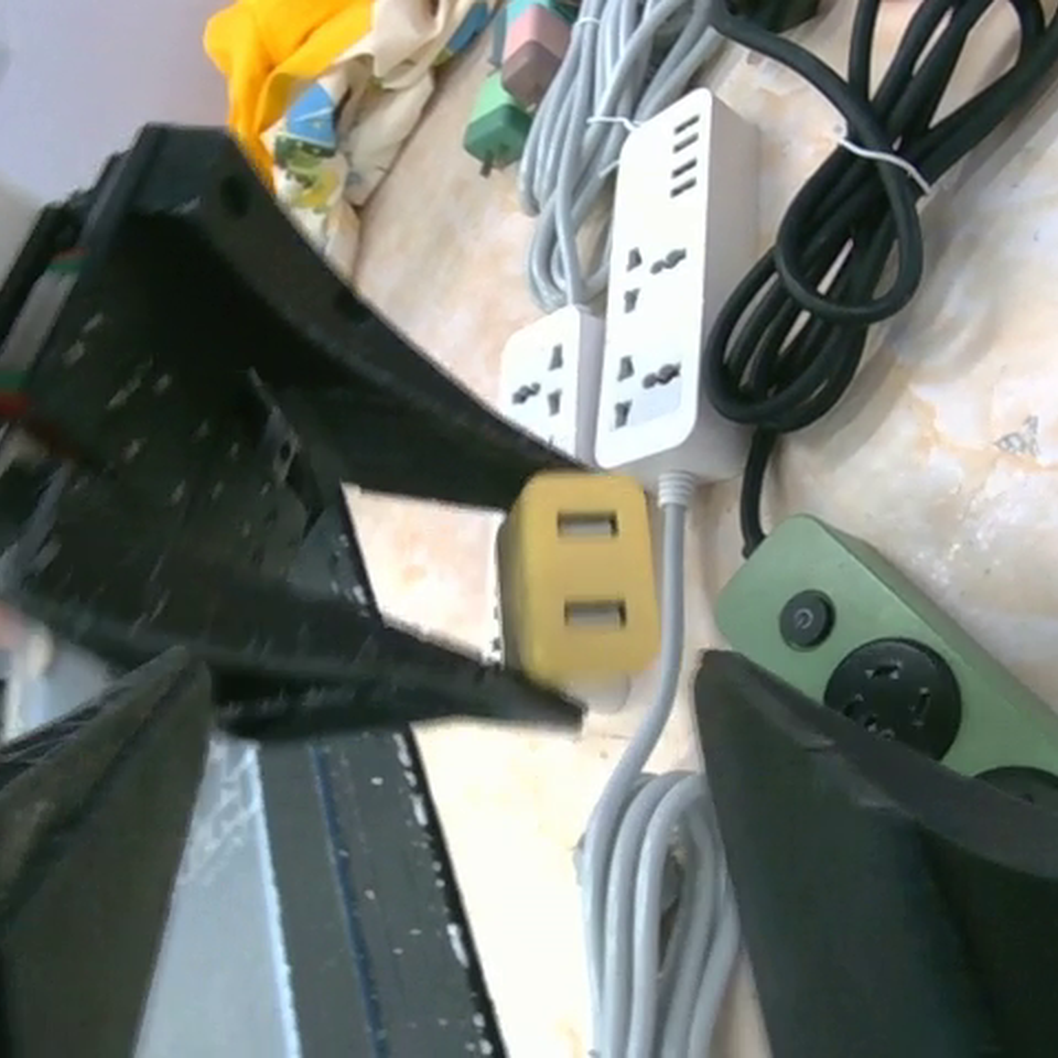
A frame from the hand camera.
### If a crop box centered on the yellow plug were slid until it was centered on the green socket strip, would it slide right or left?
Right.

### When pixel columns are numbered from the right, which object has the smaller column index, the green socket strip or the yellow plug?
The green socket strip.

